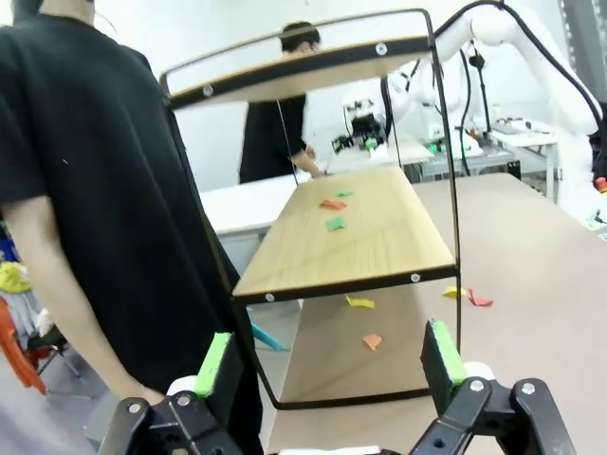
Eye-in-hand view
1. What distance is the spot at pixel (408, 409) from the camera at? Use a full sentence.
The z-distance from the camera to the spot at pixel (408, 409) is 12.7 inches.
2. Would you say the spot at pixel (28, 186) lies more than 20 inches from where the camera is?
no
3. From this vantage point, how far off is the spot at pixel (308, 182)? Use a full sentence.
The distance from the camera to the spot at pixel (308, 182) is 24.6 inches.
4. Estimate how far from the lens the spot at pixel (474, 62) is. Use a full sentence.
In this image, the depth of the spot at pixel (474, 62) is roughly 75.1 inches.
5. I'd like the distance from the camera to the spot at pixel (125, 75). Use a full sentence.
The spot at pixel (125, 75) sits 16.5 inches from the camera.
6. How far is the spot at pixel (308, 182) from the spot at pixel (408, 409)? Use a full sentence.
The Euclidean distance from the spot at pixel (308, 182) to the spot at pixel (408, 409) measures 17.1 inches.
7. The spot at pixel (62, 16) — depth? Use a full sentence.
The distance from the camera to the spot at pixel (62, 16) is 12.2 inches.
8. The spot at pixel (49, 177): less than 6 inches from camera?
no
